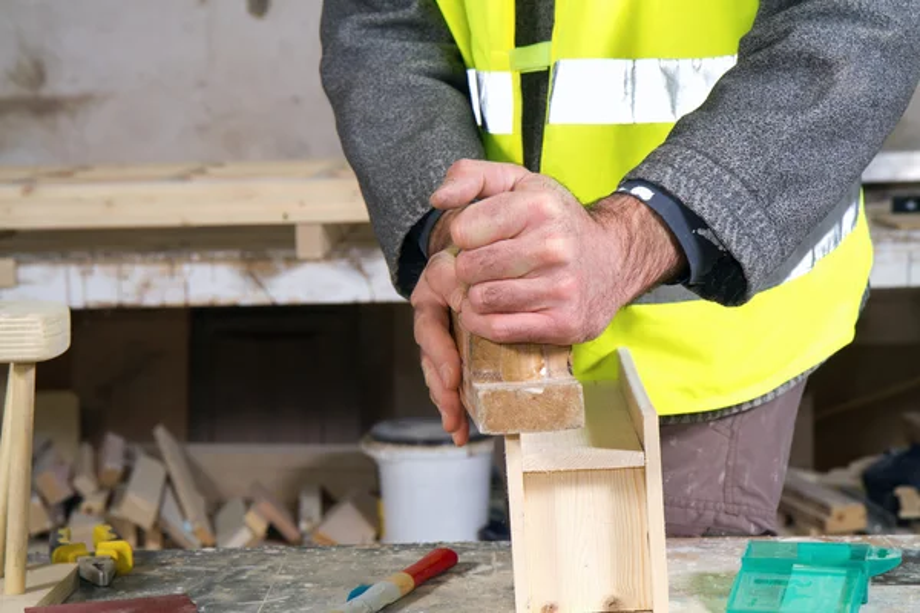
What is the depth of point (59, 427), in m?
3.852
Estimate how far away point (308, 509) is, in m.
3.566
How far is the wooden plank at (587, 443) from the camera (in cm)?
120.5
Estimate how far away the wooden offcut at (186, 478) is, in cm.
353.7
